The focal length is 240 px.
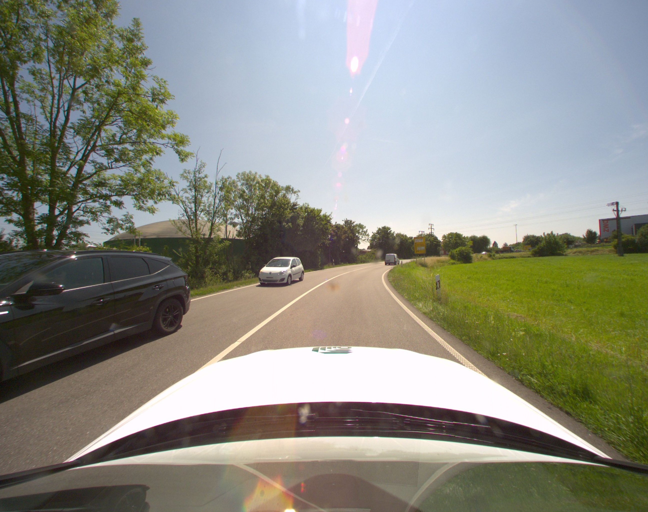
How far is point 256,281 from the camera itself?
14.5m

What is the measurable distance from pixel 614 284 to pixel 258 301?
889 inches

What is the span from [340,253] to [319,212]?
17451 mm

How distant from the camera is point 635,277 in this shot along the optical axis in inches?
706

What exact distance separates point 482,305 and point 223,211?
1395 cm

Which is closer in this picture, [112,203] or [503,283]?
[112,203]

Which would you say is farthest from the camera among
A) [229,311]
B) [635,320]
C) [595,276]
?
[595,276]

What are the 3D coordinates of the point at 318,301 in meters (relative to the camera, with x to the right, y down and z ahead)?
(-0.34, 1.58, 8.36)

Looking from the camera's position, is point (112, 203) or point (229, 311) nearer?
point (229, 311)

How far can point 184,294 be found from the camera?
5073 mm

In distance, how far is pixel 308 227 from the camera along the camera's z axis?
1059 inches

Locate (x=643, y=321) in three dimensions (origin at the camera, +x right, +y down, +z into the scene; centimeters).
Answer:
(1022, 214, 788)

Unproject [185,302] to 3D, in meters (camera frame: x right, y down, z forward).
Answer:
(-3.07, 1.00, 5.20)

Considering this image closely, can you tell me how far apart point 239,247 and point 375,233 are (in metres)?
38.9

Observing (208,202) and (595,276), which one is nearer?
(208,202)

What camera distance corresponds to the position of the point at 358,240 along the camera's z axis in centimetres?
5002

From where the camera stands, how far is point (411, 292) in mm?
9062

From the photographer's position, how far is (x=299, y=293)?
32.1 ft

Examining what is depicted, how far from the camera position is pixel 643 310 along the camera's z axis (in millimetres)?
8927

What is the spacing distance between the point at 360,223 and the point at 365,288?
127 feet

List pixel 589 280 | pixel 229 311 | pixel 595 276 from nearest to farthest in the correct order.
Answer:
pixel 229 311, pixel 589 280, pixel 595 276

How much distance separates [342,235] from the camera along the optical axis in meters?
39.7

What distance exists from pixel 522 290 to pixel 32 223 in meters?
21.4
